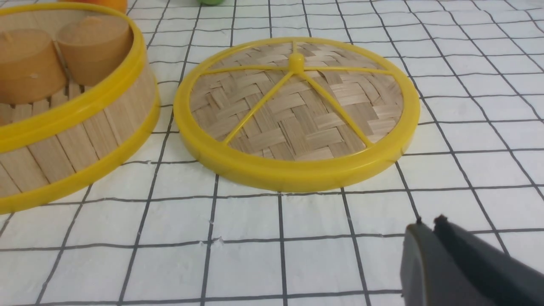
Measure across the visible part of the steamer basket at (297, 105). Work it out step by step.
Physical span ≈ 20.7 cm
Edges: (174, 114), (418, 114)
Span in the image = 418 − 174 = 244 px
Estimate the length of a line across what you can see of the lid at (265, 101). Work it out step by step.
Physical span ≈ 18.7 cm
Edges: (189, 101), (403, 101)
Span in the image = 403 − 189 = 214 px
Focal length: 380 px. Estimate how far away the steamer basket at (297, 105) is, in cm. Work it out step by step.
Distance from the camera = focal length × physical span / span in the image = 380 × 20.7 / 244 = 32.2 cm
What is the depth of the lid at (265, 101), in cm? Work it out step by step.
Distance from the camera = focal length × physical span / span in the image = 380 × 18.7 / 214 = 33.2 cm
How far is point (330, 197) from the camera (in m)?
0.28
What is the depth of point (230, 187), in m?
0.29
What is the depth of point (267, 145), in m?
0.29
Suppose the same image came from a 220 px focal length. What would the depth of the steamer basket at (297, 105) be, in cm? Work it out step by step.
Distance from the camera = focal length × physical span / span in the image = 220 × 20.7 / 244 = 18.7 cm
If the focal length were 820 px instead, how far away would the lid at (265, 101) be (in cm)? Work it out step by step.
Distance from the camera = focal length × physical span / span in the image = 820 × 18.7 / 214 = 71.7 cm
